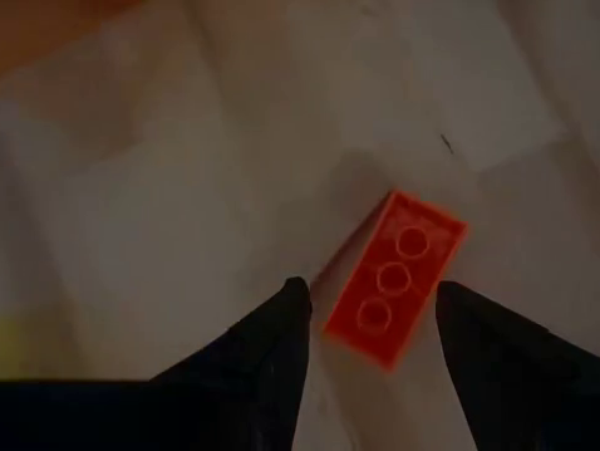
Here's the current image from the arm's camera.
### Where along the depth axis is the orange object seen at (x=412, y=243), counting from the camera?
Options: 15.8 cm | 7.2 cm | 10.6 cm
15.8 cm

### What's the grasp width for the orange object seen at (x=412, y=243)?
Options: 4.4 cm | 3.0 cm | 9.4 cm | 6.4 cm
3.0 cm

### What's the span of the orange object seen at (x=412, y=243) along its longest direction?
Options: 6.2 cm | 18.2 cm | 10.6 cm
6.2 cm

